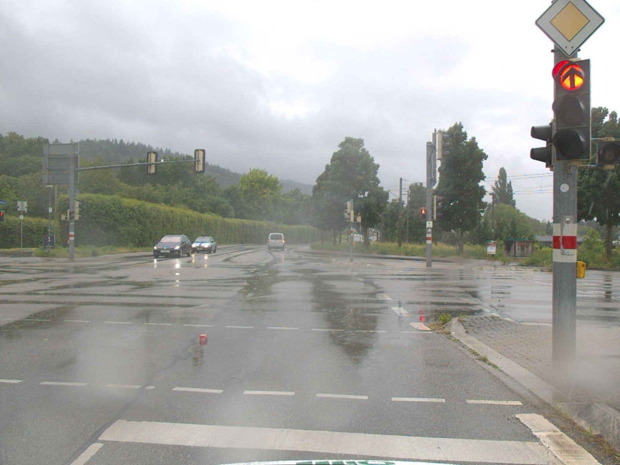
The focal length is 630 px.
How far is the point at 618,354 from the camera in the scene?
8009 mm

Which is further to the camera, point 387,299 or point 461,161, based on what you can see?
point 461,161

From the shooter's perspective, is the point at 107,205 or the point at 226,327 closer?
the point at 226,327

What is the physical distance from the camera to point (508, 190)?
7793 mm

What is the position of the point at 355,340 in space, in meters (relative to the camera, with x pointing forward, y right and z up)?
(8.94, 0.64, -1.47)

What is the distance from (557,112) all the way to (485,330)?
136 inches

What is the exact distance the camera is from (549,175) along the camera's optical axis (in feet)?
25.2

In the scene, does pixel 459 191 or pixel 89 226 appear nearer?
pixel 459 191

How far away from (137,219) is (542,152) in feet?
158

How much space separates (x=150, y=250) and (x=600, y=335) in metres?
44.6

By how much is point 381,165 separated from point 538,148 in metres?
46.9

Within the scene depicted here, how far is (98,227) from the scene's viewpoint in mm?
48481

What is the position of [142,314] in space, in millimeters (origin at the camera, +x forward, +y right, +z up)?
(11546, -3080, -1439)

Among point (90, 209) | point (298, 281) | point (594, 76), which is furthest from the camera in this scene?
point (90, 209)

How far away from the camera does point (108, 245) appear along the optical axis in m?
44.2

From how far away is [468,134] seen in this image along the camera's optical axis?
45313 millimetres

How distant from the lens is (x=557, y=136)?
7.33 meters

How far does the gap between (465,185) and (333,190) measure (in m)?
12.0

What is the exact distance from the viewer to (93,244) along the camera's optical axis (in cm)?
4850

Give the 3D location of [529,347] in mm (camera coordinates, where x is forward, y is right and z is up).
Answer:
(8351, 2939, -1457)

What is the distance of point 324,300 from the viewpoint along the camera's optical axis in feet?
175

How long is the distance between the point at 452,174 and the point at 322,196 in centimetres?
1898

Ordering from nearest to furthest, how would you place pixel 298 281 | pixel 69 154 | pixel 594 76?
pixel 594 76 < pixel 298 281 < pixel 69 154
